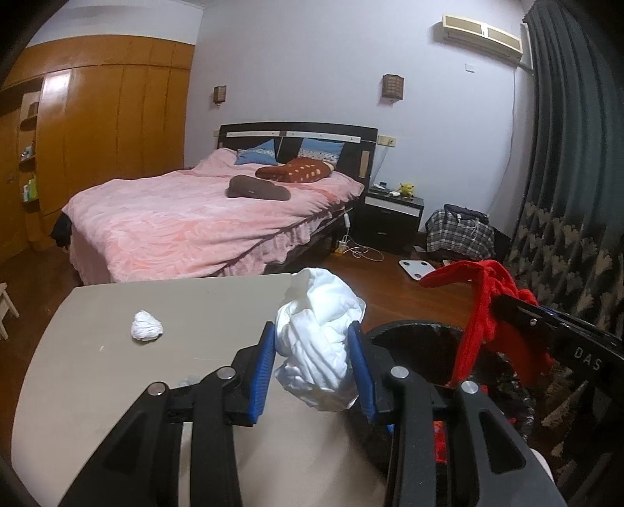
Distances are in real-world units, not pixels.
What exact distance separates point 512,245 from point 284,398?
2167mm

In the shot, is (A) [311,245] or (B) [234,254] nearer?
(B) [234,254]

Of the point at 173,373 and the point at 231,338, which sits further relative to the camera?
the point at 231,338

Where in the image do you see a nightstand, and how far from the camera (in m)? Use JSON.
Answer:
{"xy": [392, 216], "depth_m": 1.825}

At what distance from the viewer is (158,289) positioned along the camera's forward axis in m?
0.440

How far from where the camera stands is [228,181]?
4.935 feet

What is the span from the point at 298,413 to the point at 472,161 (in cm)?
231.3

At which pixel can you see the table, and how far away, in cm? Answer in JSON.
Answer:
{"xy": [195, 308], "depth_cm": 41.4}

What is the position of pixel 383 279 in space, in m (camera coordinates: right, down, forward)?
(0.484, 0.091, 1.579)

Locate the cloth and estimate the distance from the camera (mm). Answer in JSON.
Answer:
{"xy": [483, 304], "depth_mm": 136}

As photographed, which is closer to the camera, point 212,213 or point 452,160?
point 212,213

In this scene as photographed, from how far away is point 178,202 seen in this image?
3.078 ft

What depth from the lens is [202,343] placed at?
1.130 feet

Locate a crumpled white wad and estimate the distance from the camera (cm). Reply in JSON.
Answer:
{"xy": [318, 339], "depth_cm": 10.6}

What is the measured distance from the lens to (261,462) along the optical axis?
0.639 ft

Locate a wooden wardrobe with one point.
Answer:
(109, 128)

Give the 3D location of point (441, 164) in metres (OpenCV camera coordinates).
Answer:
(1.167, -0.917, 1.799)

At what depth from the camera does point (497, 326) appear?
0.136 meters

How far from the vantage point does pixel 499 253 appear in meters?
1.645

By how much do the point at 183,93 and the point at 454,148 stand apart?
362.1 centimetres

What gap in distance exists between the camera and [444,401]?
0.207 ft

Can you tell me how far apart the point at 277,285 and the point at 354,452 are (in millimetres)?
377
